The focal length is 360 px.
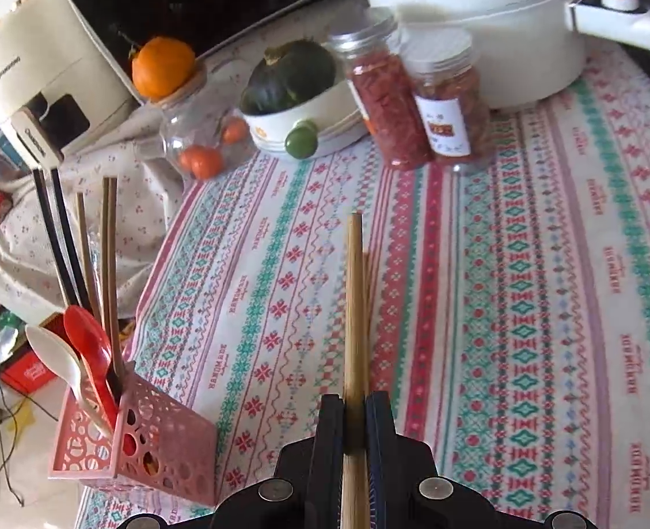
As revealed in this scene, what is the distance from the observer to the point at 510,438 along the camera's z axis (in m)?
0.21

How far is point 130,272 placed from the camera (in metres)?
0.71

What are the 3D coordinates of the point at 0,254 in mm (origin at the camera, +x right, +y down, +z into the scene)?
(-601, -29, 608)

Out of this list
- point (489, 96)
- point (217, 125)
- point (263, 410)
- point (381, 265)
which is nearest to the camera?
point (263, 410)

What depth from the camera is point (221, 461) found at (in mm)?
283

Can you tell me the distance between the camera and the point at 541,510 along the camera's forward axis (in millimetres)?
176

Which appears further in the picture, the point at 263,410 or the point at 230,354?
the point at 230,354

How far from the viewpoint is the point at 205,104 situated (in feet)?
1.60

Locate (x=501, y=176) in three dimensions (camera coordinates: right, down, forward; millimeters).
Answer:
(152, -79, 338)

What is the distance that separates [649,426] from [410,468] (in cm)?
19.5

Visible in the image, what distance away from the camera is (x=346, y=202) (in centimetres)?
39.8

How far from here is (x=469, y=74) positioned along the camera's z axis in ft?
0.95

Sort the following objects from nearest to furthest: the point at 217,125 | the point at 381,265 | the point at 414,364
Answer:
the point at 414,364 → the point at 381,265 → the point at 217,125

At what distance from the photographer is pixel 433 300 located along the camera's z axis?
295 mm

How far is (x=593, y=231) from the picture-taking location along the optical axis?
0.878ft

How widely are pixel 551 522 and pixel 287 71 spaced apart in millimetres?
444

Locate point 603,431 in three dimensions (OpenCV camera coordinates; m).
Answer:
(0.157, 0.094, 0.186)

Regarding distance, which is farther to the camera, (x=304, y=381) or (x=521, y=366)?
(x=304, y=381)

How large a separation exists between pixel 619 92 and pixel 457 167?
214 mm

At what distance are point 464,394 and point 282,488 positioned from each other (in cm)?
19.9

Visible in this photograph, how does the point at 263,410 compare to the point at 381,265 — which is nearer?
the point at 263,410

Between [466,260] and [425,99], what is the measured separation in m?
0.13

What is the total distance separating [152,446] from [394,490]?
8.28 inches
